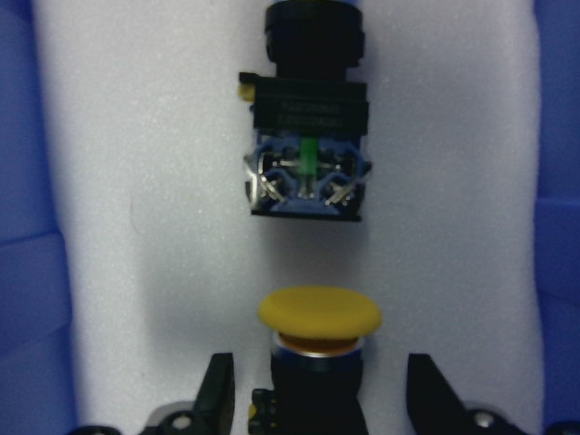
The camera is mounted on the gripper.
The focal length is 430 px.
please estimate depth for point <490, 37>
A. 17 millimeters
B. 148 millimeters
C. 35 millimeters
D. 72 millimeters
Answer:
B
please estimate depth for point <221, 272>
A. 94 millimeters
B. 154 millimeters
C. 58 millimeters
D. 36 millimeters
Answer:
B
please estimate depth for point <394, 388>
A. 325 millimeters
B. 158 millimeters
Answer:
B
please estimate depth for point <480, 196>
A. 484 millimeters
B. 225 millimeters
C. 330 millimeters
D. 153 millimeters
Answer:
D
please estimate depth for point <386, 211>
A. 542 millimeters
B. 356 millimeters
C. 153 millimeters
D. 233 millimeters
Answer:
C
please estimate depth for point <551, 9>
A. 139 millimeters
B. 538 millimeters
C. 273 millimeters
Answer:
A
